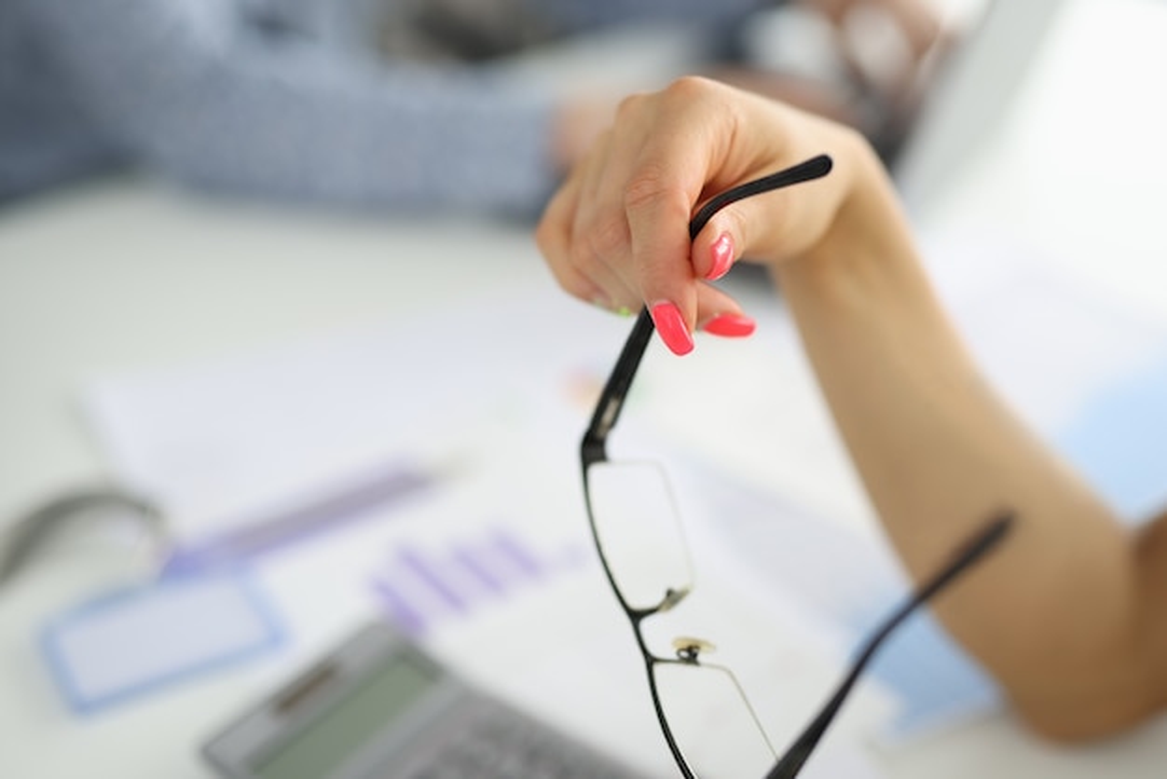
How far is the eyeglass temple arm seen at (645, 319) to the pen on desk seen at (302, 522)? Answer in inches. Tell me briefly. -> Just about 11.2 inches.
Which object, the pen on desk seen at (302, 522) or the eyeglass temple arm seen at (645, 319), has more distance to the camera? Tell me briefly. -> Probably the pen on desk.
